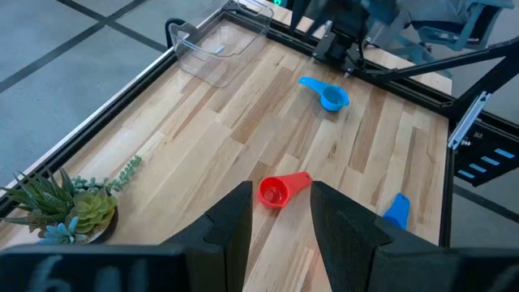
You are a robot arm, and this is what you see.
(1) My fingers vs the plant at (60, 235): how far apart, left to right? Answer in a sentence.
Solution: The lateral move that lines the hand up with the plant at (60, 235) is 28.1 cm to the left.
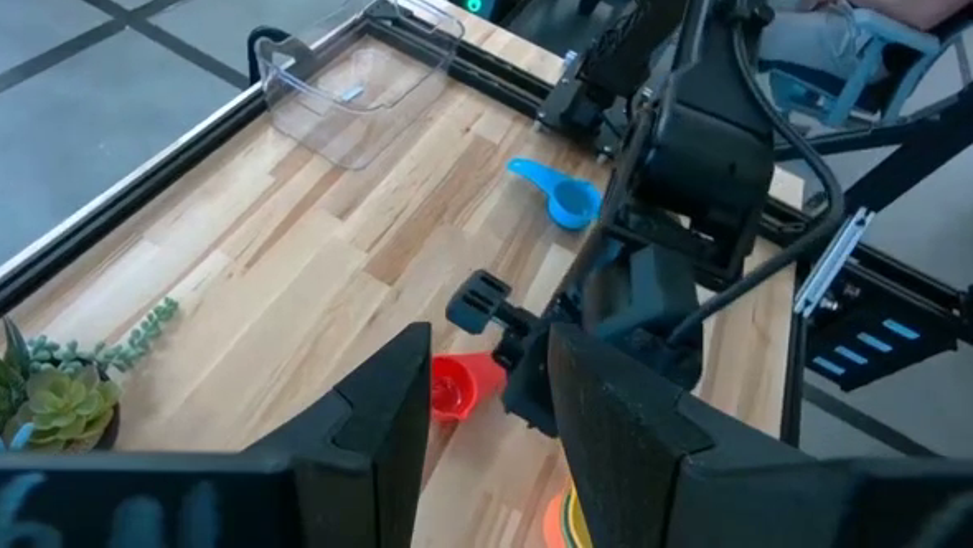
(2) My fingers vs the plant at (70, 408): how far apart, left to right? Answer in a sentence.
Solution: The lateral move that lines the hand up with the plant at (70, 408) is 28.3 cm to the left.
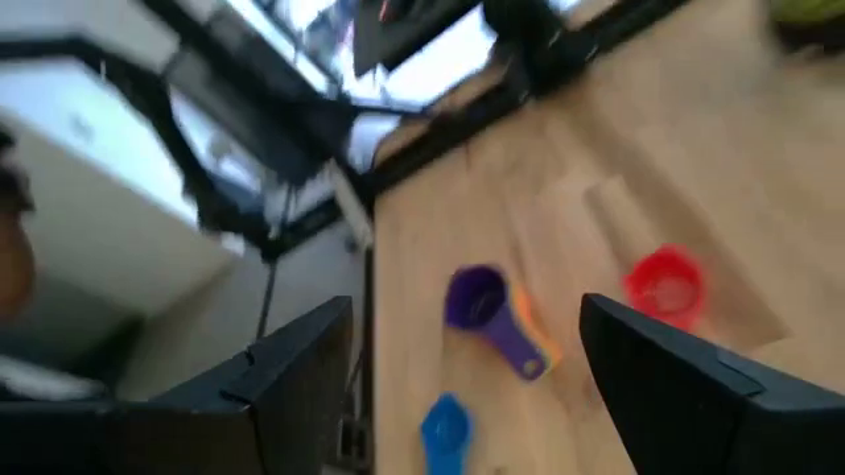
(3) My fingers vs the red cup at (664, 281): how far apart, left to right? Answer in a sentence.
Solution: The lateral move that lines the hand up with the red cup at (664, 281) is 19.5 cm to the right.
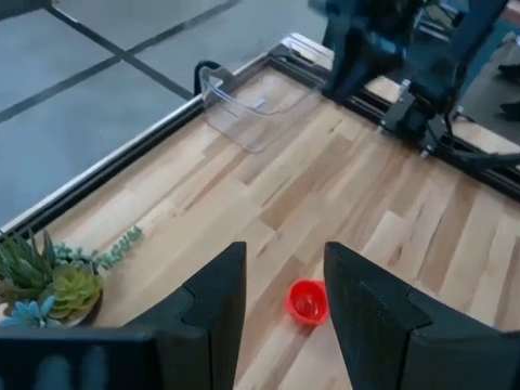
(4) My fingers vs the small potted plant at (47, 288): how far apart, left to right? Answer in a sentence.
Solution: The lateral move that lines the hand up with the small potted plant at (47, 288) is 25.2 cm to the left.
